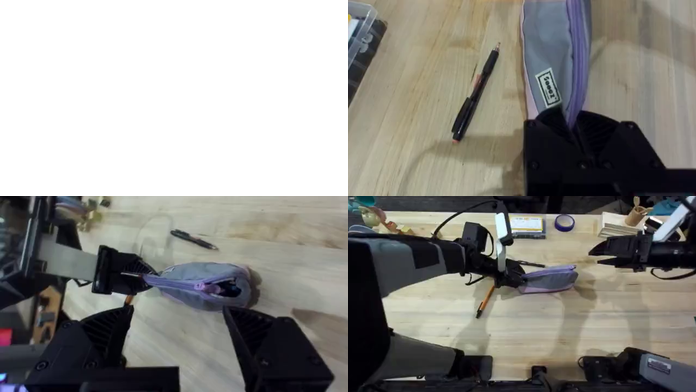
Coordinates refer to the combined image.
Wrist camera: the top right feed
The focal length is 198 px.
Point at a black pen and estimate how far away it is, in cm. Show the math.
Pixel: (474, 96)
Edges: (454, 139), (499, 43)
Size in pixels = sqrt((499 - 454)^2 + (139 - 43)^2) = 106 px
Physical size ≈ 14.5 cm
Depth = focal length * physical size / size in pixels = 198 * 14.5 / 106 = 27.1 cm
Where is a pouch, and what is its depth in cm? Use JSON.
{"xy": [552, 60], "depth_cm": 19.9}
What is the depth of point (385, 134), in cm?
23.6
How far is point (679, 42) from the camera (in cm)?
30.5
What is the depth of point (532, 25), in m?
0.213
